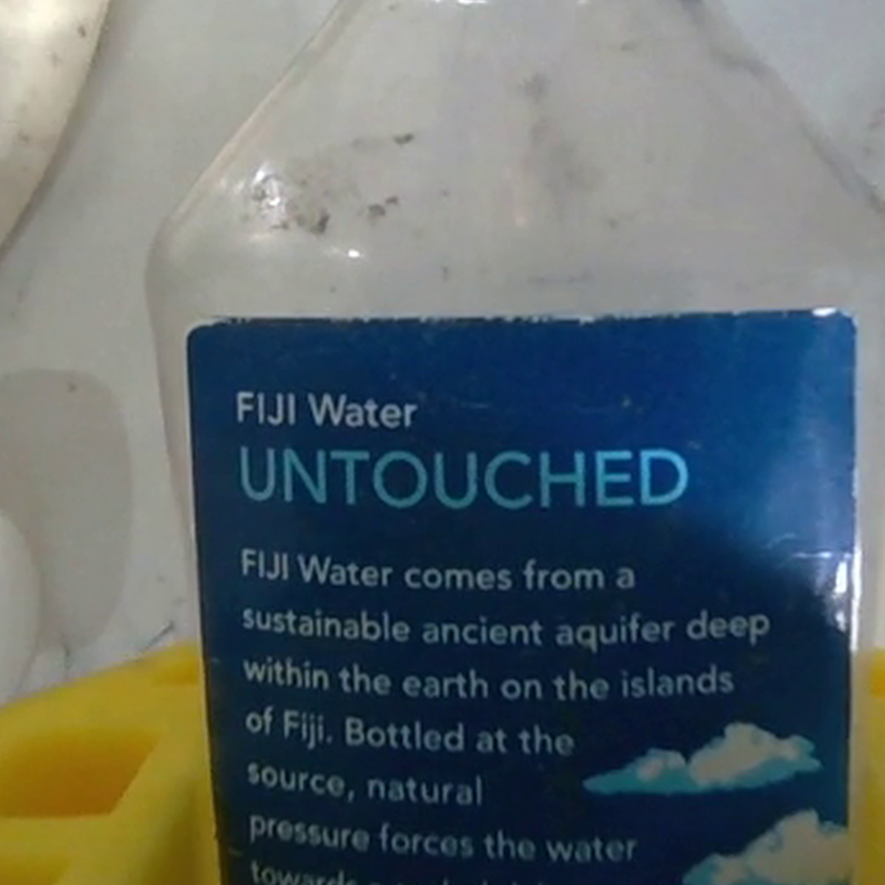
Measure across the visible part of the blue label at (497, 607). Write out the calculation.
True span ≈ 3.9 cm
Endpoints: (203, 607), (850, 607)
Span in the image = 850 - 203 = 647 px
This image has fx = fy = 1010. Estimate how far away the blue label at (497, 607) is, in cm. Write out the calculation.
Depth = focal length · true span / span in the image = 1010 · 3.9 / 647 = 6.1 cm
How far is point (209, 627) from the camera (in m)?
0.062
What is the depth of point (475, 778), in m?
0.057
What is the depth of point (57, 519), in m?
0.163
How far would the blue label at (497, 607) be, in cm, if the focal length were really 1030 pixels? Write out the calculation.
Depth = focal length · true span / span in the image = 1030 · 3.9 / 647 = 6.2 cm
